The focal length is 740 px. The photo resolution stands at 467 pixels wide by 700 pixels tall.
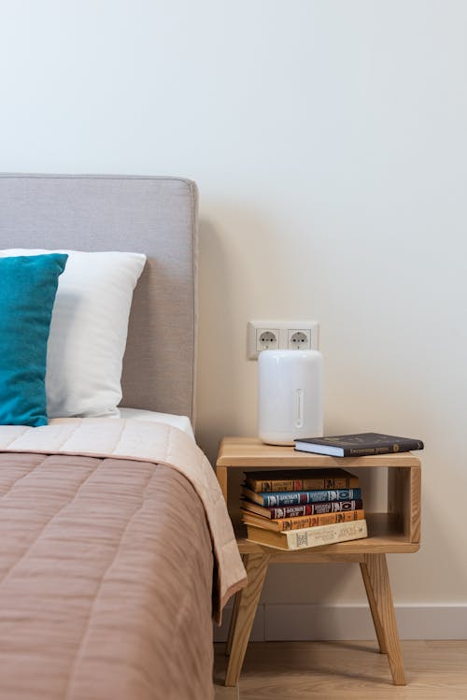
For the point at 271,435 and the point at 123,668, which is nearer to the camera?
the point at 123,668

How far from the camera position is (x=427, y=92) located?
1.81 metres

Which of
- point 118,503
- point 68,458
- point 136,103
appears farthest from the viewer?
point 136,103

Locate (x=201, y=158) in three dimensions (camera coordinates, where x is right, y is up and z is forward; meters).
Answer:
(-0.08, 0.47, 1.81)

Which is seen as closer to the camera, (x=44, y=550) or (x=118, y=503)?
(x=44, y=550)

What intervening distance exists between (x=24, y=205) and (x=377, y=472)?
1.05m

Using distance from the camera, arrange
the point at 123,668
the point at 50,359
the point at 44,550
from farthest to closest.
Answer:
the point at 50,359 → the point at 44,550 → the point at 123,668

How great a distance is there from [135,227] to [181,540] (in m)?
1.01

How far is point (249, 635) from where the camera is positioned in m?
1.70

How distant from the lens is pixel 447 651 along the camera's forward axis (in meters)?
1.74

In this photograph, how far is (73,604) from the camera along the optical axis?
0.56m

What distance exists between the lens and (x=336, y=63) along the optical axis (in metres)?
1.81

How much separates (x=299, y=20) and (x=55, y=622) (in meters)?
1.65

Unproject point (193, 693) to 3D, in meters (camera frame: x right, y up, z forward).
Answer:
(-0.03, -0.29, 0.63)

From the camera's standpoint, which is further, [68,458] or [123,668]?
[68,458]

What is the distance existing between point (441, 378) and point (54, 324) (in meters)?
0.94

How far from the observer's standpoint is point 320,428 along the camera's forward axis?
5.36 feet

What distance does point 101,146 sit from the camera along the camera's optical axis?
5.95ft

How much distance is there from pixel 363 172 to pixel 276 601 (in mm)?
1075

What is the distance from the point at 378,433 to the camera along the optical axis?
1829mm

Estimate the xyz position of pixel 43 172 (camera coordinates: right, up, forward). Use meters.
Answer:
(-0.46, 0.43, 1.81)

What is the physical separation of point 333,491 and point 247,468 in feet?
1.07

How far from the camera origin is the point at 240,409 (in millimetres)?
1833
